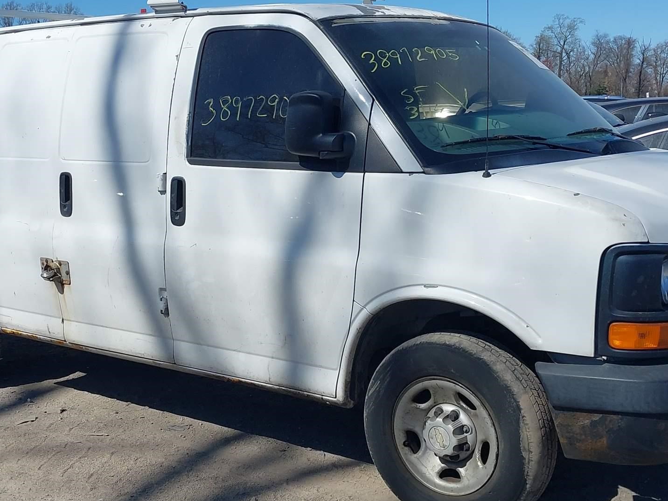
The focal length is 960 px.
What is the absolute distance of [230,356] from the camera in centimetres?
462

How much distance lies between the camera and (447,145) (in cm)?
412

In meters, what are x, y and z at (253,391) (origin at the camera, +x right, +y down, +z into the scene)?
(-0.51, 0.90, 6.11)

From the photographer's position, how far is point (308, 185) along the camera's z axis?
4290 millimetres

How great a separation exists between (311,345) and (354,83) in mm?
1174

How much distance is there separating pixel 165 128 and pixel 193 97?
0.69 feet

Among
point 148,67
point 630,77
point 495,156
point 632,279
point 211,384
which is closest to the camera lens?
point 632,279

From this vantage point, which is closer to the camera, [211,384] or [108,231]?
[108,231]

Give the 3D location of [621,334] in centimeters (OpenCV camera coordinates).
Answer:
(104, 31, 354)

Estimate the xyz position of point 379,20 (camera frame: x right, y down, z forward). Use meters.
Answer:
(0.22, -1.10, 4.64)

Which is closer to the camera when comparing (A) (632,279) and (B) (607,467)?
(A) (632,279)

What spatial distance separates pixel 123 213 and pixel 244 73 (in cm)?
98

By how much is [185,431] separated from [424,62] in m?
2.43

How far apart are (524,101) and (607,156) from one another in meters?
0.52

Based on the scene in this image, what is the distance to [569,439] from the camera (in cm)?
366

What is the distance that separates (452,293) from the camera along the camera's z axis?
385 cm

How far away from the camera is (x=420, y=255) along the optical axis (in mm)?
3946

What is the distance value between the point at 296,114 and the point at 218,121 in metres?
0.67

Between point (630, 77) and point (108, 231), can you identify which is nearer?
point (108, 231)

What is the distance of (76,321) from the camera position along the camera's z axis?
5.24 metres

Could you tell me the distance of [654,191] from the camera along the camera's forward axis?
12.5 ft

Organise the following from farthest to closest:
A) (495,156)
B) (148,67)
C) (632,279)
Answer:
1. (148,67)
2. (495,156)
3. (632,279)

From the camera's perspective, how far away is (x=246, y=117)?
4549 mm
